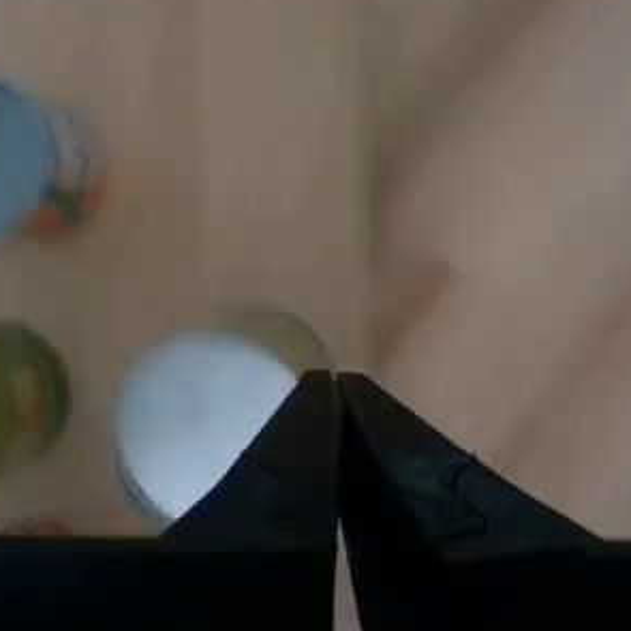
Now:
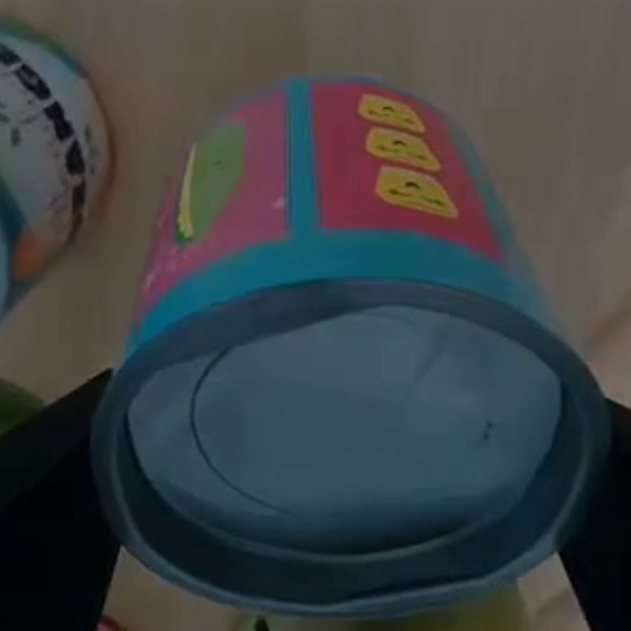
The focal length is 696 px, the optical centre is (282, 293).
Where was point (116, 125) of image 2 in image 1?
[108, 161]
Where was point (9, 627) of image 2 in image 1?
on the gripper
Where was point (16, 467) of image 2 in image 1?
on the gripper
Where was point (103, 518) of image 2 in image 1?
on the gripper
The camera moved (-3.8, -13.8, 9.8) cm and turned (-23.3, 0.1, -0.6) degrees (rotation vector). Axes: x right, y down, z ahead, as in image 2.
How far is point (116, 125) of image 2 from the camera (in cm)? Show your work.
Match in image 1: (108, 161)
Lens distortion: small
Corrected for the turn = (108, 161) rotated by (23.3, -0.1, 0.6) degrees = (77, -180)
Disparity in y = -180 - 125 = -305 px
Pixels from centre = -180 - 293 = -473 px
Depth = (focal length · move down - pixels from centre · move ahead) / disparity = (696 · (-13.8) - (-473) · 9.8) / (-305) = (-9604.8 - (-4635.4)) / (-305) = -4969.4 / (-305) = 16.3 cm
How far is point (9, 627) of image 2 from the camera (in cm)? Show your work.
Match in image 1: it moves with the camera, so can't triangulate
Estimated depth ≈ 6.3 cm
